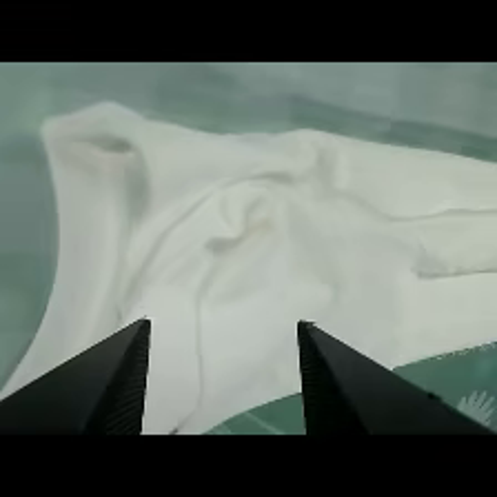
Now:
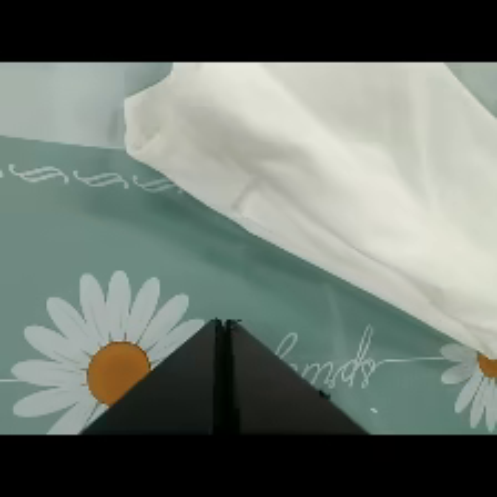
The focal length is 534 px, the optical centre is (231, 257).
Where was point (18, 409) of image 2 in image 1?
out of view
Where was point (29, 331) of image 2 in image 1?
out of view
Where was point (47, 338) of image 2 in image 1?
out of view
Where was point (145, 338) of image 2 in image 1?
out of view
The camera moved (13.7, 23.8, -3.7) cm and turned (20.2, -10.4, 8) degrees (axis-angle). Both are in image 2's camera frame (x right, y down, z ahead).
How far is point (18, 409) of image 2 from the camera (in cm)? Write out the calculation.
Match in image 1: out of view, so can't triangulate
Estimated depth ≈ 28.9 cm
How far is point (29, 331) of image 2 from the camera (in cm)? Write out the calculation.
Match in image 1: out of view, so can't triangulate
Estimated depth ≈ 29.3 cm
